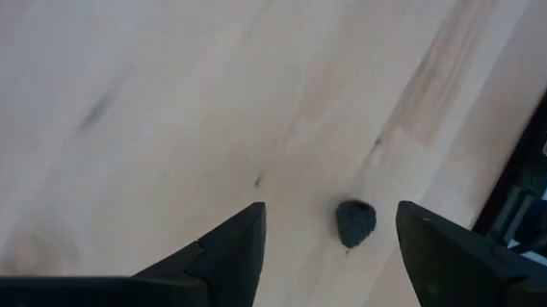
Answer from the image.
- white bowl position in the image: no white bowl visible
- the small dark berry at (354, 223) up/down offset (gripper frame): down 1.6 inches
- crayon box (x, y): not in this picture
